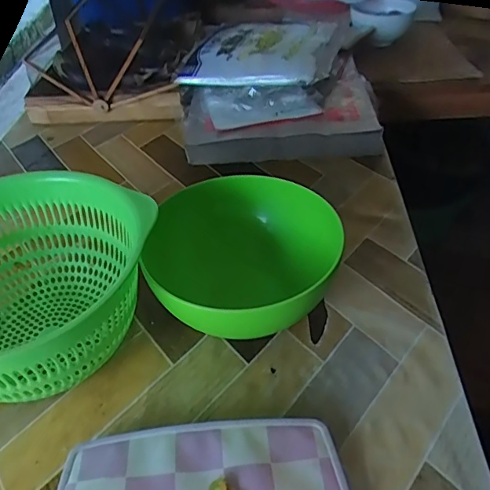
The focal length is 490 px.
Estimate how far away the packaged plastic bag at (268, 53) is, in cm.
72.1
